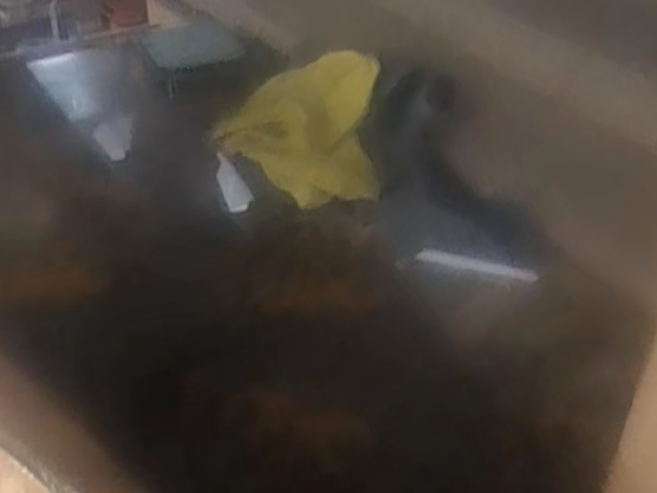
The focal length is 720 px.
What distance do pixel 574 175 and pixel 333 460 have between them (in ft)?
2.82

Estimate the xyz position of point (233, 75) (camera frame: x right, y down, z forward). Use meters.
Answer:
(-0.160, -0.288, 1.202)

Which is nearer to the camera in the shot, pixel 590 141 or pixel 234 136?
pixel 234 136

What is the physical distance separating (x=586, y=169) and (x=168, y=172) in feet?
2.54

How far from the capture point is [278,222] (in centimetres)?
90.8

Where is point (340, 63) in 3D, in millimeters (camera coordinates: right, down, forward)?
(17, -249, 974)

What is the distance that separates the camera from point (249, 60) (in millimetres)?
1198

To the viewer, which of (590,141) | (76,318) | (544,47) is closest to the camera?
(76,318)

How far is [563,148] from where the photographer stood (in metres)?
1.31

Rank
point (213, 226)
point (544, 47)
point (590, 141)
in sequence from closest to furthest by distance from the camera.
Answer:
point (213, 226), point (544, 47), point (590, 141)

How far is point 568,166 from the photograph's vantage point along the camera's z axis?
4.361ft

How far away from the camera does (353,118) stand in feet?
3.12

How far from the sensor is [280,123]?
986 mm

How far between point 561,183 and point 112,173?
0.80 m

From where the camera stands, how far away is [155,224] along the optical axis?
94.6cm

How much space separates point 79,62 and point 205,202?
0.43 metres

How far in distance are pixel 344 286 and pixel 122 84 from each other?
25.05 inches

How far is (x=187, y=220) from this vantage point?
94.9 cm

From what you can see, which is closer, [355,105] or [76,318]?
[76,318]

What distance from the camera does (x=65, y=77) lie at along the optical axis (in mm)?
1209

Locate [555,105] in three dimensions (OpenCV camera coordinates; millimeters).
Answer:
(400, -248, 1278)

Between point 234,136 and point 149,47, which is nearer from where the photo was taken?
point 234,136

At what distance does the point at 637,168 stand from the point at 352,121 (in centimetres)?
65.8
